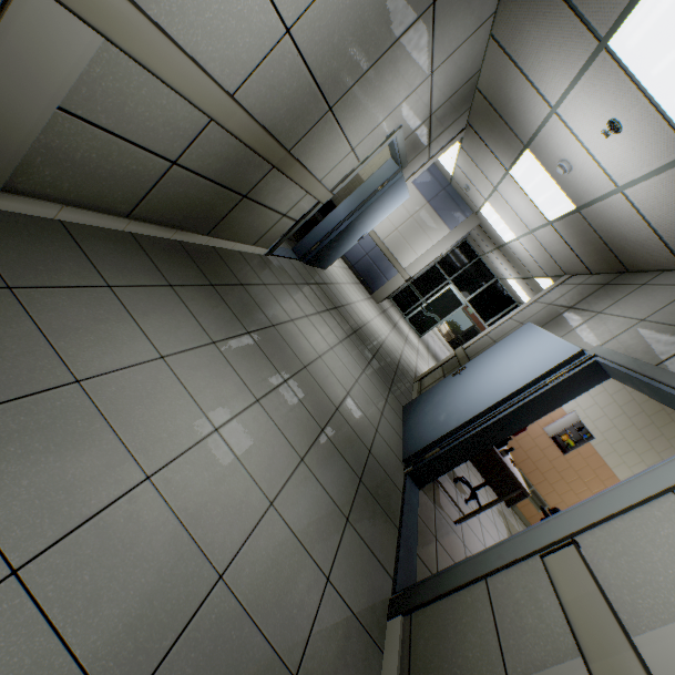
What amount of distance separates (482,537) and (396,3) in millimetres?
5313

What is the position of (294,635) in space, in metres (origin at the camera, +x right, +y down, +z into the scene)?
(-0.19, 1.29, 1.56)

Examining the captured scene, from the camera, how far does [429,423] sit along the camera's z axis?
13.3 ft

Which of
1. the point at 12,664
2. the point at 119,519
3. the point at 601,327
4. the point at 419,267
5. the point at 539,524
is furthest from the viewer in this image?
the point at 419,267

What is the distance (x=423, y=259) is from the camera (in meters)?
9.25

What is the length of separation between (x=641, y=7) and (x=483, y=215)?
6.35m

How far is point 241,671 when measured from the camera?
1.30 meters

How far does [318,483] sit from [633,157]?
3.66m

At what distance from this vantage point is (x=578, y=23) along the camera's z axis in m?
2.55

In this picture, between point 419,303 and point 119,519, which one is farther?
point 419,303

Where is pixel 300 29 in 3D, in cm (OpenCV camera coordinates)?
(-21, -175, 199)

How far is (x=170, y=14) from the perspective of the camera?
1.49 m

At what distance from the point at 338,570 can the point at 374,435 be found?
1738mm

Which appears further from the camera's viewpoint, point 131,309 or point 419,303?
point 419,303

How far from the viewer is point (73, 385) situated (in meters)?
1.46

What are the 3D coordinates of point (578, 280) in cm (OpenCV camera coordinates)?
(376, -89, 556)

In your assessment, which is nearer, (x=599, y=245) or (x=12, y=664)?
(x=12, y=664)

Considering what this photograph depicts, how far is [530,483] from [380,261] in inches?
240

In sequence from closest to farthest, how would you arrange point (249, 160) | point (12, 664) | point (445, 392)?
point (12, 664) → point (249, 160) → point (445, 392)

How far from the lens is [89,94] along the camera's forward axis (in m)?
1.55

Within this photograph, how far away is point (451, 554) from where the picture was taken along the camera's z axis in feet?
11.1

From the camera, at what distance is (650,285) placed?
3681 mm

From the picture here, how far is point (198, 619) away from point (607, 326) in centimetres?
403
